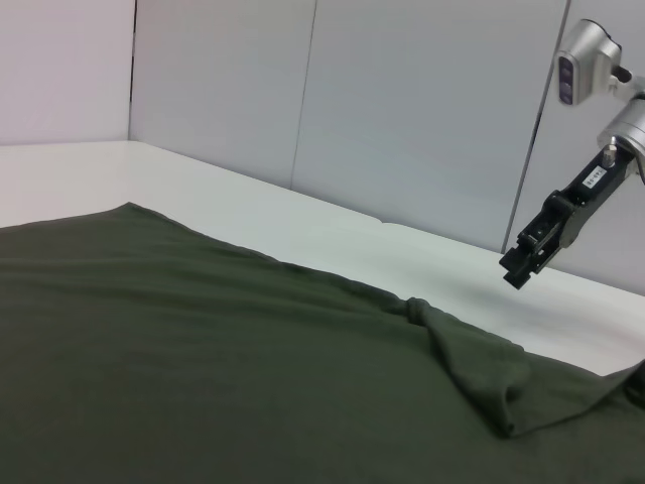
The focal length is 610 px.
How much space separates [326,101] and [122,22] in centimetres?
43.3

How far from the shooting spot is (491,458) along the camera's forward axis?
41.3 centimetres

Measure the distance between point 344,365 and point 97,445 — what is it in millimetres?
205

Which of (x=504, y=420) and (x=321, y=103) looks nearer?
(x=504, y=420)

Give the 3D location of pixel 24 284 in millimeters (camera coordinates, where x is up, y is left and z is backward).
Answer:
(-34, 260, -553)

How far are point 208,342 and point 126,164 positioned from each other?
625mm

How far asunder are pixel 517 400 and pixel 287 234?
0.418 meters

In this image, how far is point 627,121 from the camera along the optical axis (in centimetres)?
57.6

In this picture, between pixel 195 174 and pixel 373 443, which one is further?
pixel 195 174

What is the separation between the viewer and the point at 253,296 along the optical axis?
0.601 m

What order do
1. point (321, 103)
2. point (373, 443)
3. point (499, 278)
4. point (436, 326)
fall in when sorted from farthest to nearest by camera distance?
1. point (321, 103)
2. point (499, 278)
3. point (436, 326)
4. point (373, 443)

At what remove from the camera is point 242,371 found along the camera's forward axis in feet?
1.544

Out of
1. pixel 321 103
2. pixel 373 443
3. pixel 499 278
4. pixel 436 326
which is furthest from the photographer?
pixel 321 103

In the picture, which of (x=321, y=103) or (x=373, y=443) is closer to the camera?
(x=373, y=443)

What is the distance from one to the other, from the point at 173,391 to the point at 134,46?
92.3 cm

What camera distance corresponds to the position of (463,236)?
0.937 metres

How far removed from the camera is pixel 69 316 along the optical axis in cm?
51.2

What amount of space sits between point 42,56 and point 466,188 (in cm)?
72.6

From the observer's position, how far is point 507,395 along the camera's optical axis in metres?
0.495

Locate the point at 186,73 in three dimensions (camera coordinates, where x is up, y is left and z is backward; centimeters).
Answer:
(32.0, 23.7, -114.0)

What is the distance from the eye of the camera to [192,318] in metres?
0.543

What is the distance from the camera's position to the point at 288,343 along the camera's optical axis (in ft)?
1.722

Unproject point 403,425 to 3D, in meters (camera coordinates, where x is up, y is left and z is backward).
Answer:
(-0.126, -0.062, -0.434)
